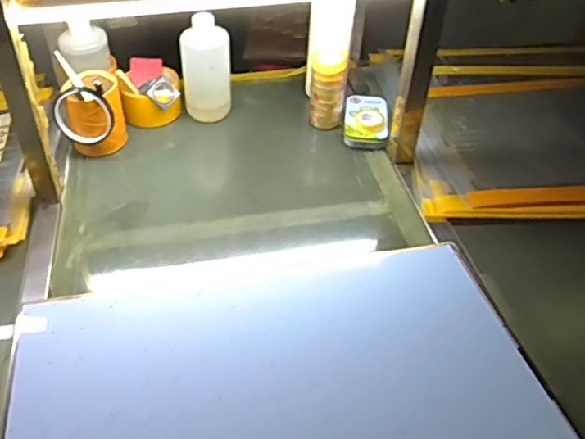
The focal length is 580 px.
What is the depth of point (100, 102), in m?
0.845
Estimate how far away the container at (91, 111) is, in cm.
89.3
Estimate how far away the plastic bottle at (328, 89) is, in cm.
91.1
